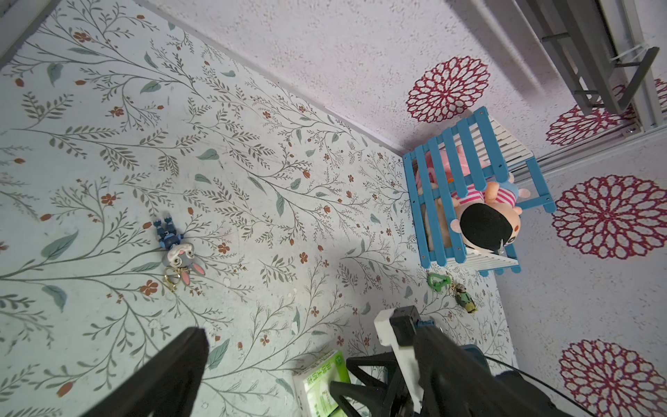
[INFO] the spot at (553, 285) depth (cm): 65.6
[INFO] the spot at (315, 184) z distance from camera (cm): 45.8
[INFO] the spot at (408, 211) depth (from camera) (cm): 60.3
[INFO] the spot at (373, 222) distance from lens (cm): 51.7
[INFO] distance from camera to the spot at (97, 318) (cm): 23.3
